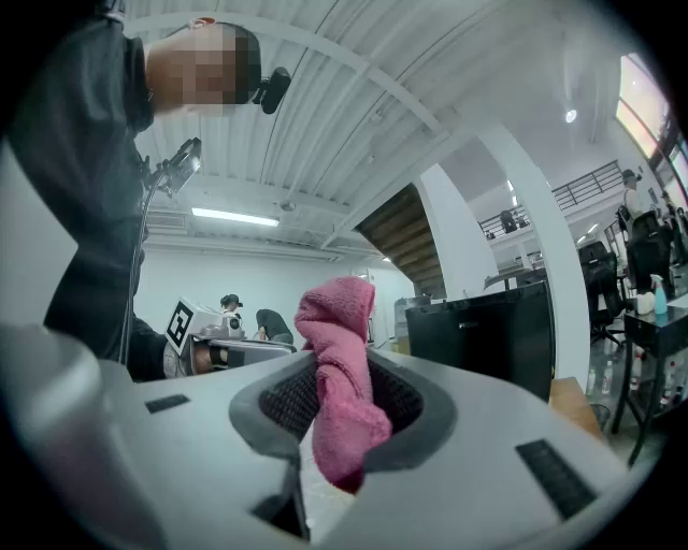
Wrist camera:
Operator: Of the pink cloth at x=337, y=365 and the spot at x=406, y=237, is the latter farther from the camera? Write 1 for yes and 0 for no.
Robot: 1
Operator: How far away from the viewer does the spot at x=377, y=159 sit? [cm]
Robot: approximately 171 cm
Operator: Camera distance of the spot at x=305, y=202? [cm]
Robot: approximately 215 cm
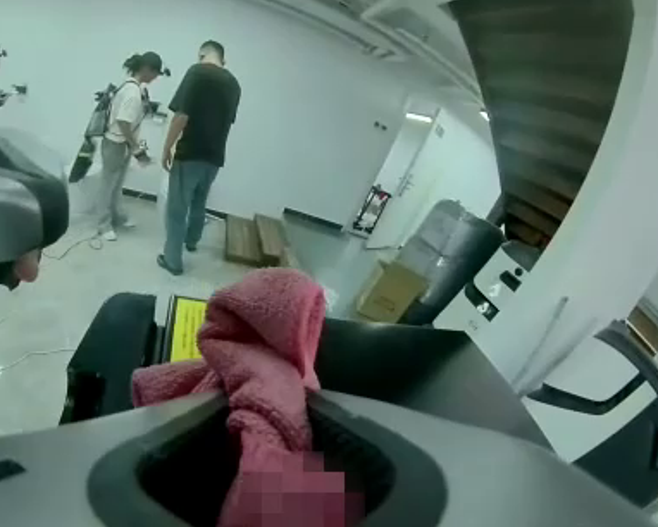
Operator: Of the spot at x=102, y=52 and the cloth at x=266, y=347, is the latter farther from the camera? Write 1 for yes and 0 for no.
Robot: 0
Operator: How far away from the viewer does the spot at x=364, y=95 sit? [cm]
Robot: approximately 286 cm
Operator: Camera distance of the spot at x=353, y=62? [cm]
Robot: approximately 260 cm
